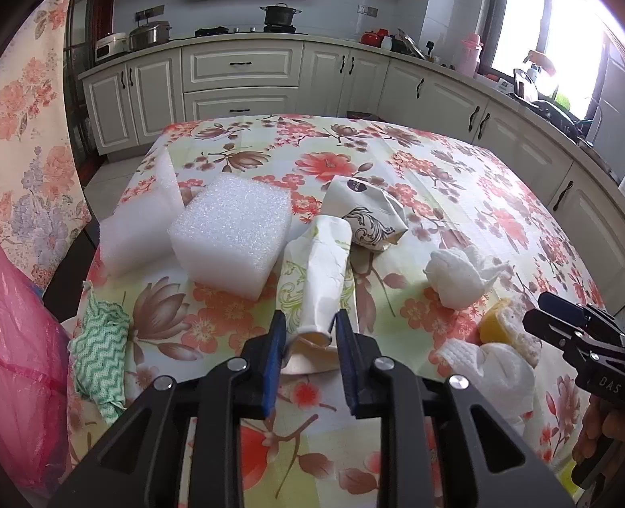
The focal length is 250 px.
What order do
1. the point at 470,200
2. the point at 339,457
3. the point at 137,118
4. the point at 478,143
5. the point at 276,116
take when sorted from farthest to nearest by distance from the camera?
the point at 137,118
the point at 478,143
the point at 276,116
the point at 470,200
the point at 339,457

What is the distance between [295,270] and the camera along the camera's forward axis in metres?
0.135

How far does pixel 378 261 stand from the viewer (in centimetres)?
20.4

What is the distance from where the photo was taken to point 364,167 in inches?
12.01

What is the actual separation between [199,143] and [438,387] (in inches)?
14.90

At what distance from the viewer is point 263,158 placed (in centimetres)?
28.9

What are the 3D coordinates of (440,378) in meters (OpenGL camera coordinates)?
(0.091, -0.088, -0.143)

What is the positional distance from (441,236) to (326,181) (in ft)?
0.459

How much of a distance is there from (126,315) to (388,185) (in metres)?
0.297

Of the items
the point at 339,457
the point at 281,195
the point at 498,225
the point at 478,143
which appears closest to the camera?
the point at 339,457

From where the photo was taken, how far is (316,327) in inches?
4.14

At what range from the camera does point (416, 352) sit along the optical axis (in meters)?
0.156

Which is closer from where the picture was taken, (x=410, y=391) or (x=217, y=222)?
(x=410, y=391)

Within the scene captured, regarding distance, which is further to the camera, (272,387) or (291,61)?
(291,61)

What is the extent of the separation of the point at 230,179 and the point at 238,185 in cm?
1.1

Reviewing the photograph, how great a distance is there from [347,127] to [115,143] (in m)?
1.769

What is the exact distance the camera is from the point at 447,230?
0.246 metres

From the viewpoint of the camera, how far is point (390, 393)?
0.204 feet

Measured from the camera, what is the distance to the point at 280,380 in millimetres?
135

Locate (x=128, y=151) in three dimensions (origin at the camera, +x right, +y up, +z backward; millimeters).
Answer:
(-1329, 745, -1308)

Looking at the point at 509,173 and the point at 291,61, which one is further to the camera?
the point at 291,61

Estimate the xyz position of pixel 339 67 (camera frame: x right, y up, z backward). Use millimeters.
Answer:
(177, 1193, -1246)

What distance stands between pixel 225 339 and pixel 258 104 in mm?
1602
